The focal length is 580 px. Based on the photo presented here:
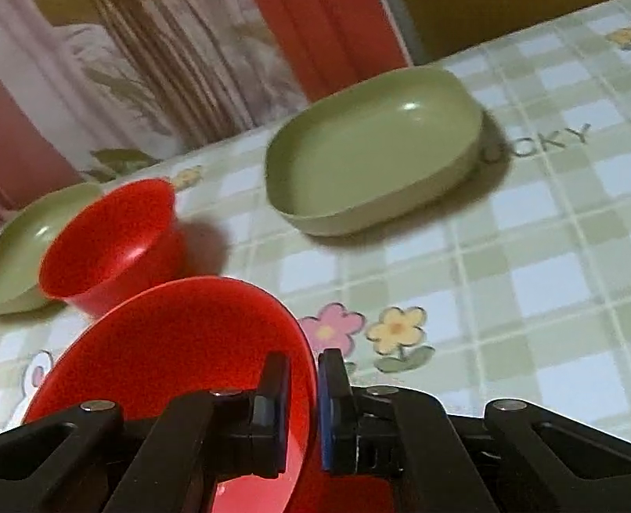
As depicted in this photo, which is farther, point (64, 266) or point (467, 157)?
point (64, 266)

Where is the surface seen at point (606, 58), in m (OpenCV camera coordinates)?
(0.219, -0.146, 0.383)

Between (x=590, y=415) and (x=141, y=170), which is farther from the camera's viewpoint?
(x=141, y=170)

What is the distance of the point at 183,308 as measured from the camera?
18.9cm

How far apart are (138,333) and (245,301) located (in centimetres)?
4.6

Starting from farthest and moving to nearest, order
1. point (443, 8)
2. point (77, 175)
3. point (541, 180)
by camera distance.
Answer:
point (77, 175) > point (443, 8) > point (541, 180)

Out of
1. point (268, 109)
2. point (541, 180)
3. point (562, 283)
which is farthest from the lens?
point (268, 109)

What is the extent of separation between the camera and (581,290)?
26.4cm

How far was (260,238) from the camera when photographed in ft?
1.326

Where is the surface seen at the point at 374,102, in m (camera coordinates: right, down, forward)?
(0.045, -0.117, 0.436)

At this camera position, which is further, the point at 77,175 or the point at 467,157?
the point at 77,175

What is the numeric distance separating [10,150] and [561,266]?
0.595m

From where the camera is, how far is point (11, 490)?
6.1cm

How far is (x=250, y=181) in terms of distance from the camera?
0.466 meters

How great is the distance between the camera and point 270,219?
1.358 feet

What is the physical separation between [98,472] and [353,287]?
10.33 inches

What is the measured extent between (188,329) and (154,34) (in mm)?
415

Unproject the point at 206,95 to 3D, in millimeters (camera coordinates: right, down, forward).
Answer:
(-110, -161, 569)

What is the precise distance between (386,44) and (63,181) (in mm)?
405

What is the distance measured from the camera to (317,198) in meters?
0.398

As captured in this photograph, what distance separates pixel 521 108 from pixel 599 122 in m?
0.062

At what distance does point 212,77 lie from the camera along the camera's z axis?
21.74 inches

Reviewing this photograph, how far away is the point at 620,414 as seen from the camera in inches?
8.35
